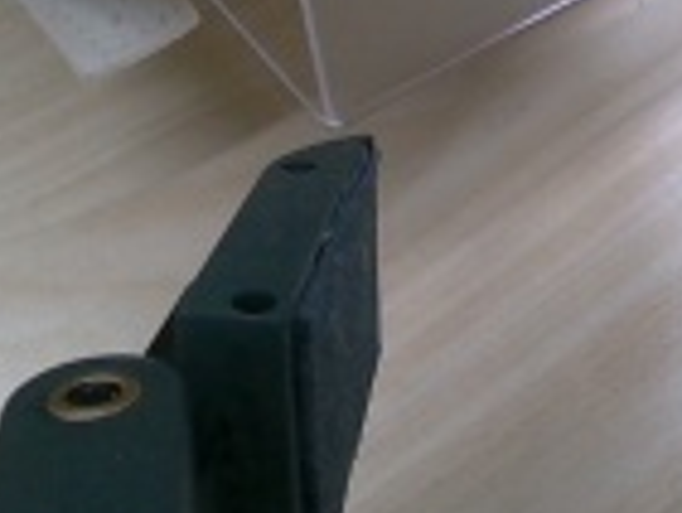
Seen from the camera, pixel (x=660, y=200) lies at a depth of 18 cm.
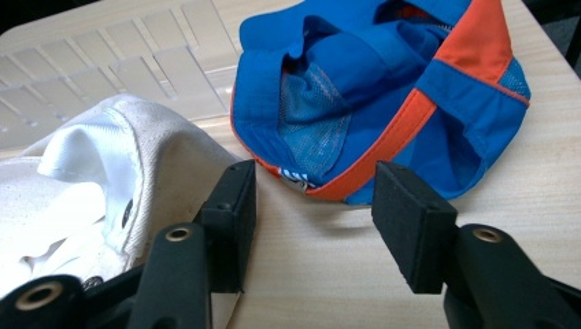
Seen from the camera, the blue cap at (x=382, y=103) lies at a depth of 20 cm.
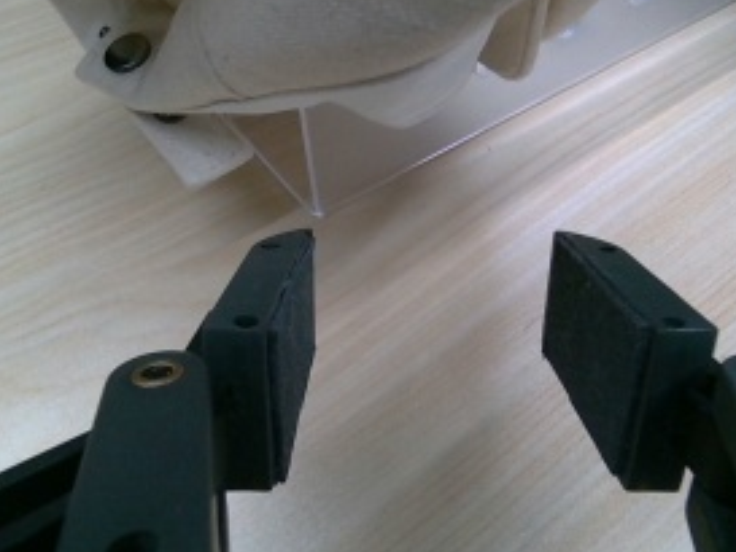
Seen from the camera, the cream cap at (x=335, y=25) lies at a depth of 8 cm.
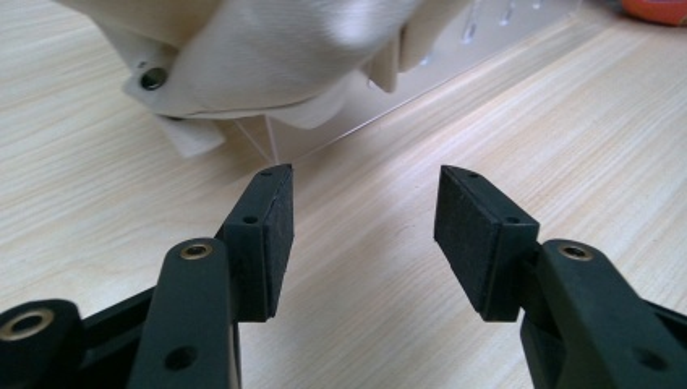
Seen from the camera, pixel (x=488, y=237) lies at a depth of 8 cm.
